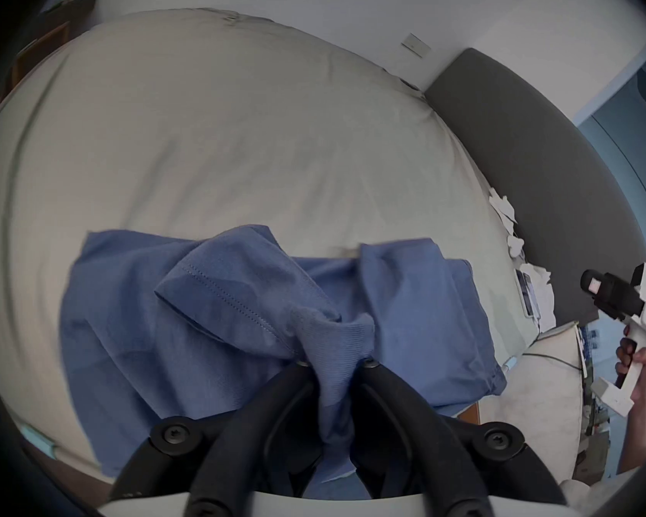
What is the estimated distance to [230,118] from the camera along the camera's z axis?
0.234 meters

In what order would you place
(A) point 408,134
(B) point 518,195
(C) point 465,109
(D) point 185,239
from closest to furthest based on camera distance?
(D) point 185,239 < (A) point 408,134 < (B) point 518,195 < (C) point 465,109

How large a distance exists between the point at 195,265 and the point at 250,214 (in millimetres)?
90

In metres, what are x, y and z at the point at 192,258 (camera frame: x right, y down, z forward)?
(-0.078, 0.000, 0.118)

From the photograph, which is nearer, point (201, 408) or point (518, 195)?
point (201, 408)

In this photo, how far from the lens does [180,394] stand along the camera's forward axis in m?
0.104

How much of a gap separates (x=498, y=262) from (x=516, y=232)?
1.210ft

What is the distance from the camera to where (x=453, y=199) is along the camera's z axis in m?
0.429

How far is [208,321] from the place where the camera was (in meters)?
0.121

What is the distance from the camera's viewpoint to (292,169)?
9.52 inches

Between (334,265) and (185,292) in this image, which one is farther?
(334,265)

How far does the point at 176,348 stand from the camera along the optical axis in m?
0.116

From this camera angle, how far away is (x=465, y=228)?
395 mm

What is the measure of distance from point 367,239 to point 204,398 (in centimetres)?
21.8

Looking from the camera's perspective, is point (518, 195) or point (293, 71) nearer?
point (293, 71)

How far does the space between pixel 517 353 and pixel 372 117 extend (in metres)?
0.630

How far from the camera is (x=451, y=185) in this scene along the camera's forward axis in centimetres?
46.3

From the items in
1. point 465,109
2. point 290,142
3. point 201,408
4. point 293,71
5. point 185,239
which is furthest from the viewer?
point 465,109

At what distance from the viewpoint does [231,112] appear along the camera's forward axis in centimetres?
23.9

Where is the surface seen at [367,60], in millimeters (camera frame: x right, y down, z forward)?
(218, -1084, 856)

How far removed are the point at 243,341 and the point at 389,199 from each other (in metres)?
0.270

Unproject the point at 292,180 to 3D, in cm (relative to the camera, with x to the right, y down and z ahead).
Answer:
(-3.5, -8.8, 23.5)

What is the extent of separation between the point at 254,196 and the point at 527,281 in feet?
2.594
